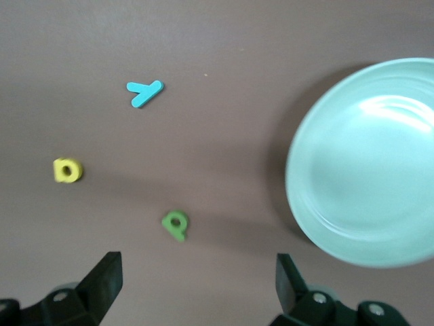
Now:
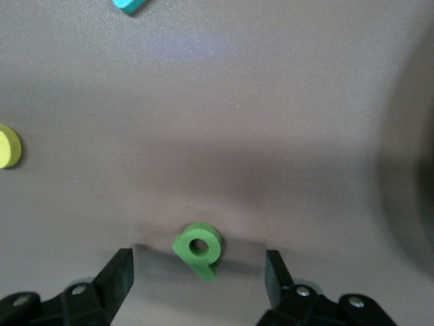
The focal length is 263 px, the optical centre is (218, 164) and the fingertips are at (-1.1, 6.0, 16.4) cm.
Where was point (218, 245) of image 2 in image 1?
[185, 221]
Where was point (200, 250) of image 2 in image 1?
[176, 224]
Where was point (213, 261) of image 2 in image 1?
[183, 230]
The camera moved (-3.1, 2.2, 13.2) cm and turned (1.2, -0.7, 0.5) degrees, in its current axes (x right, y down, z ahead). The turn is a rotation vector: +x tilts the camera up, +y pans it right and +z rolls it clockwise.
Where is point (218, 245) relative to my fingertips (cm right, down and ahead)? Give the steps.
In image 1: (185, 221)
Lens distortion: small
Corrected for the turn = (185, 221) rotated by (-1.2, 0.7, -0.5) degrees = (189, 227)
Disparity in x = 189 − 218 = -29 px
Pixels from centre = 189 − 218 = -29 px
Depth = (focal length × move right − pixels from centre × move ahead) / disparity = (263 × (-3.1) − (-29) × 13.2) / (-29) = (-815.3 − (-382.8)) / (-29) = -432.5 / (-29) = 14.9 cm
Right of the camera = (x − centre x) × depth / focal length = (218 − 218) × 14.9 / 263 = 0.0 cm
Down from the camera = (y − centre y) × depth / focal length = (245 − 164) × 14.9 / 263 = 4.6 cm
From the fingertips = (right, down, depth) − fingertips = (0.0, 4.6, 14.9) − (-1.1, 6.0, 16.4) = (1.1, -1.4, -1.5) cm
Would the fingertips close on that exact spot? maybe
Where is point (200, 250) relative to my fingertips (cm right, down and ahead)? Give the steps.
In image 1: (176, 224)
Lens distortion: small
Corrected for the turn = (176, 224) rotated by (-1.2, 0.7, -0.5) degrees = (180, 230)
Disparity in x = 180 − 200 = -20 px
Pixels from centre = 180 − 218 = -38 px
Depth = (focal length × move right − pixels from centre × move ahead) / disparity = (263 × (-3.1) − (-38) × 13.2) / (-20) = (-815.3 − (-501.6)) / (-20) = -313.7 / (-20) = 15.7 cm
Right of the camera = (x − centre x) × depth / focal length = (200 − 218) × 15.7 / 263 = -1.1 cm
Down from the camera = (y − centre y) × depth / focal length = (250 − 164) × 15.7 / 263 = 5.1 cm
From the fingertips = (right, down, depth) − fingertips = (-1.1, 5.1, 15.7) − (-1.1, 6.0, 16.4) = (0.0, -0.9, -0.7) cm
Would the fingertips close on that exact spot? yes
